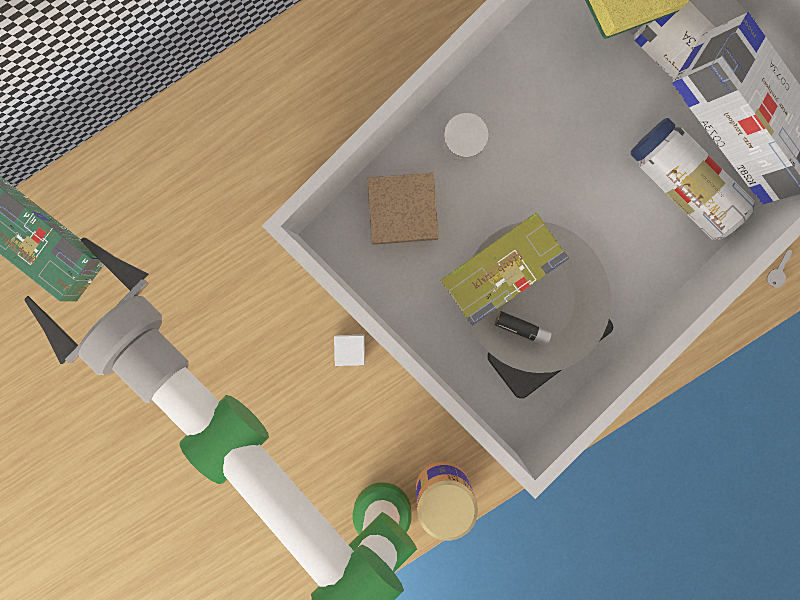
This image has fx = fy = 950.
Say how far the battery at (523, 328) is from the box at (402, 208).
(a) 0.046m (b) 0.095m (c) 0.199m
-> (c)
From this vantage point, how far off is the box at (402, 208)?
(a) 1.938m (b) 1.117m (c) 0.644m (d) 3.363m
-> (b)
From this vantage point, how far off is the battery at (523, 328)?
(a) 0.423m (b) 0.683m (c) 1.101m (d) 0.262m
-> (c)
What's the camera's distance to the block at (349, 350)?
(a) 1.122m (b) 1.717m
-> (a)
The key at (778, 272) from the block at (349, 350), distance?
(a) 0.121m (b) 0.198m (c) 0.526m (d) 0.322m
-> (c)
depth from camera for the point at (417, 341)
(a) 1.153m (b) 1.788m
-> (a)
